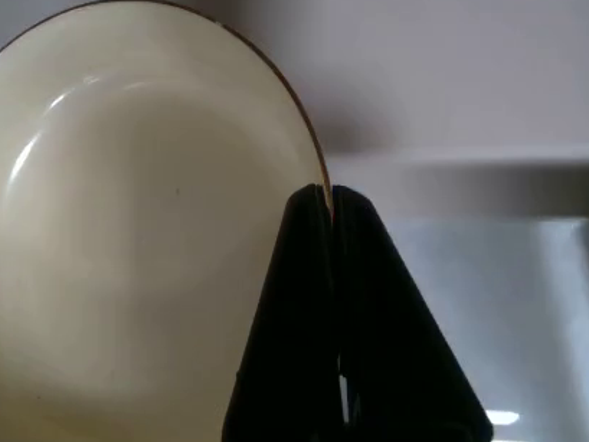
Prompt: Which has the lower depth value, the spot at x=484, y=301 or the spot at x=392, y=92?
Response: The spot at x=392, y=92.

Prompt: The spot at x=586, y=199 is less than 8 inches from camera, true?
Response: No.

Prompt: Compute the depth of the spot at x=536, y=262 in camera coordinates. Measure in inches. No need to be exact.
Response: 23 inches.

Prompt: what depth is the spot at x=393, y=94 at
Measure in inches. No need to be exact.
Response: 9 inches.

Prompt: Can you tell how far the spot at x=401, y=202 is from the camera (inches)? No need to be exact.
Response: 20 inches.

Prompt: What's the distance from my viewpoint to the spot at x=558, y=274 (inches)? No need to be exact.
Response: 23 inches.

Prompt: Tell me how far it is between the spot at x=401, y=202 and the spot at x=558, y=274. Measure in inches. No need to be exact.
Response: 9 inches.

